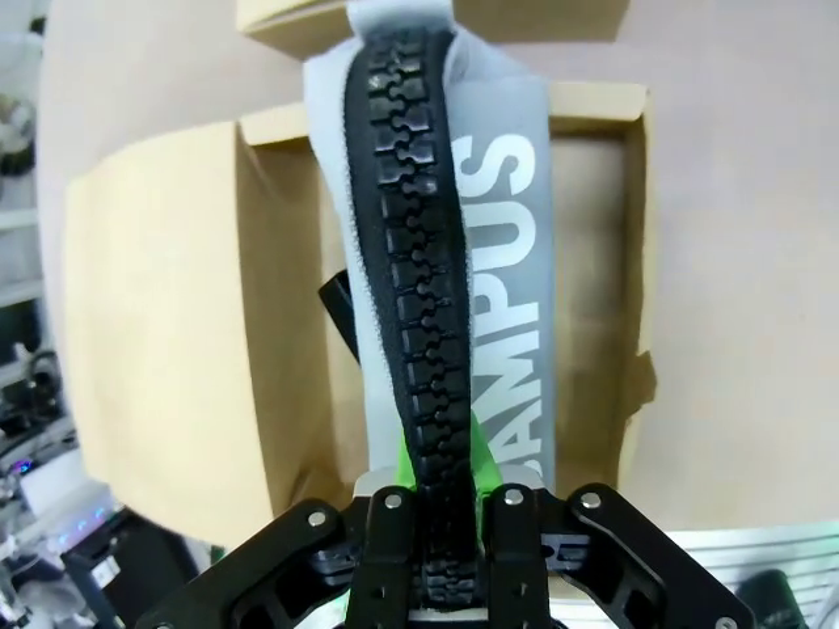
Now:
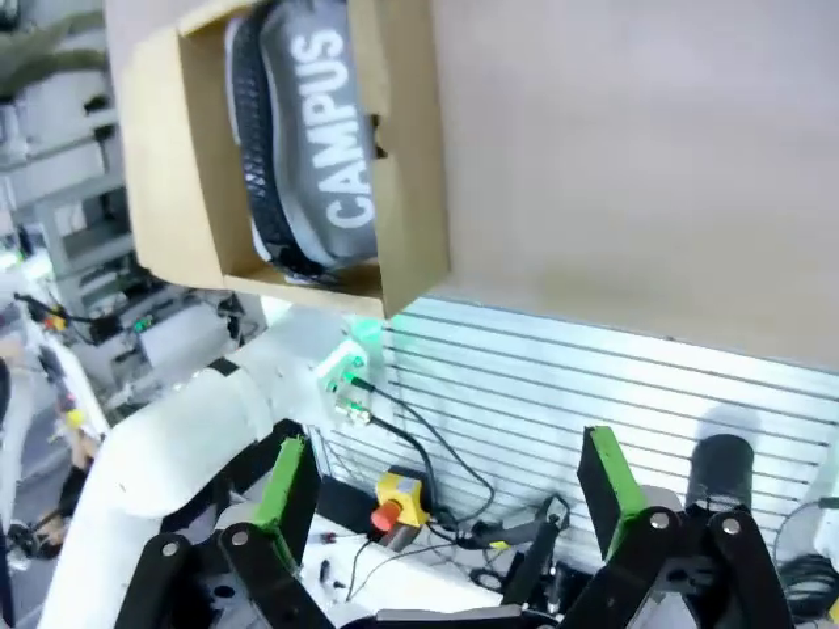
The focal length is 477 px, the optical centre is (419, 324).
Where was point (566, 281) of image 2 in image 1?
[728, 495]
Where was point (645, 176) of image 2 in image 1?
[816, 386]
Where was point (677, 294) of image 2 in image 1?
[818, 485]
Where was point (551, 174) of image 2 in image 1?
[737, 393]
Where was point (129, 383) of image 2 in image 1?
[12, 534]
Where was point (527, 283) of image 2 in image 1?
[687, 504]
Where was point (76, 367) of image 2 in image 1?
out of view
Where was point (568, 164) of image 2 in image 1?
[754, 381]
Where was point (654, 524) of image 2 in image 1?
on the gripper
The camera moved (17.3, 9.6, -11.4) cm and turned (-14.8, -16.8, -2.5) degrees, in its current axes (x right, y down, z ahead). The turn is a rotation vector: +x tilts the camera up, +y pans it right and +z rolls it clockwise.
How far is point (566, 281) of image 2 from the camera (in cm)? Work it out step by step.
Same point in image 1: (728, 495)
Lens distortion: too large to triangulate
Estimated depth: about 32.8 cm
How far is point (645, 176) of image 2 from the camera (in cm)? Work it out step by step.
Same point in image 1: (816, 386)
Lens distortion: too large to triangulate
Estimated depth: about 26.5 cm
